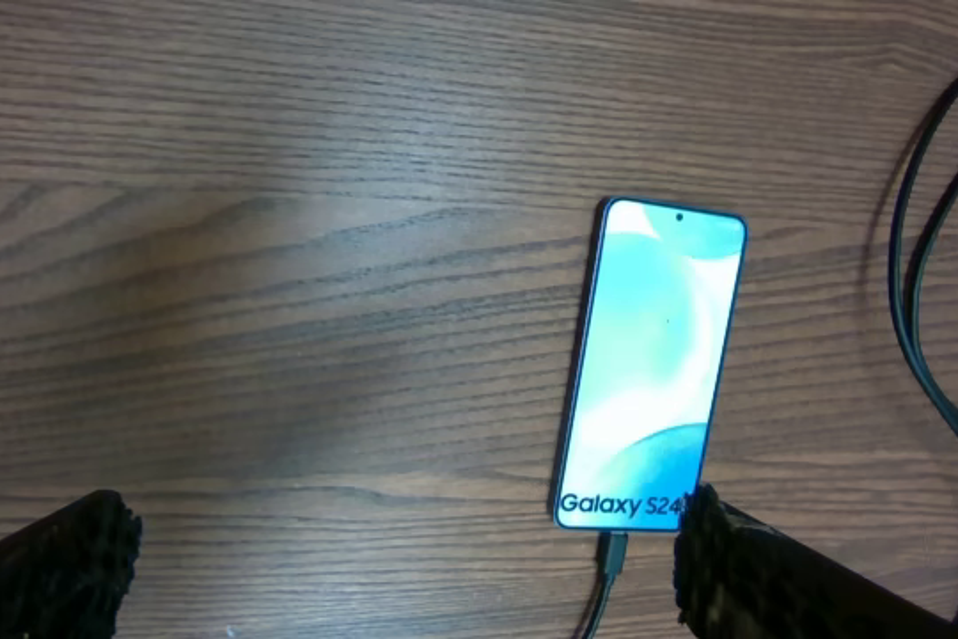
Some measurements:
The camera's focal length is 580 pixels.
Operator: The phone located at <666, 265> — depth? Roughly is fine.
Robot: 27 cm
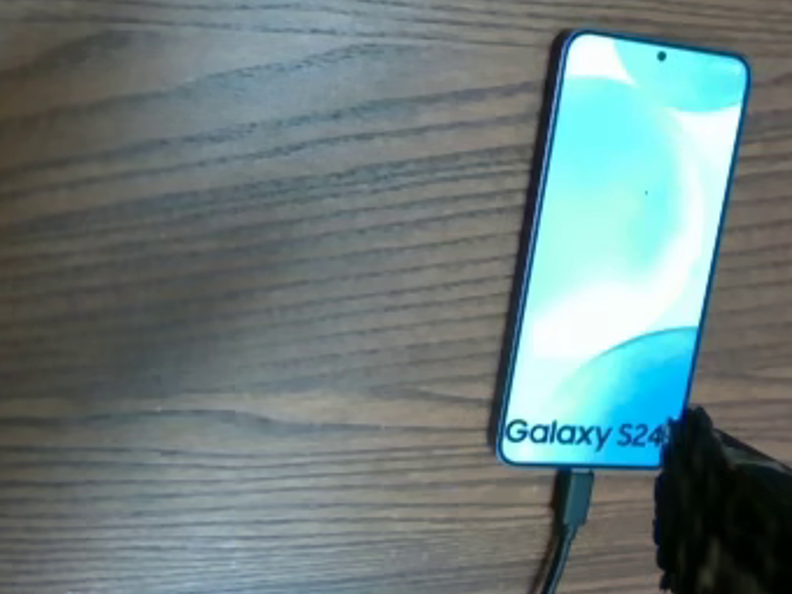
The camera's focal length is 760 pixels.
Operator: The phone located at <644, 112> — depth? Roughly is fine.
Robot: 26 cm
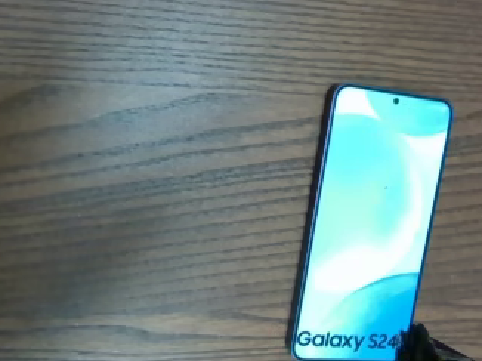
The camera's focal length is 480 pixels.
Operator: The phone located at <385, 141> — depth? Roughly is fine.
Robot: 27 cm
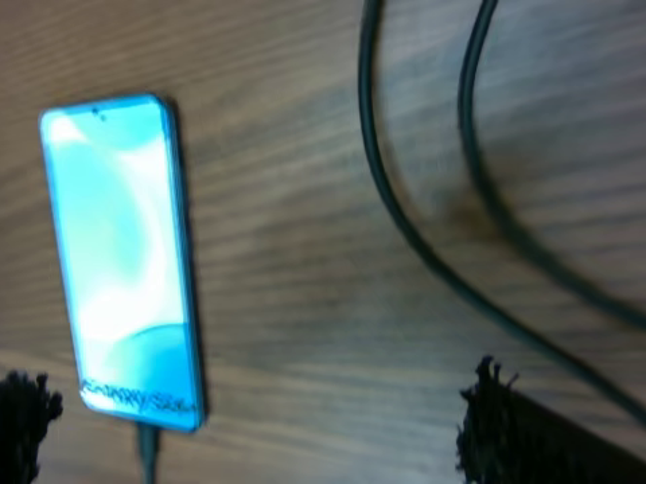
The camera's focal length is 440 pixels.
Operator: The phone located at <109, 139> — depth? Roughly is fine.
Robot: 19 cm
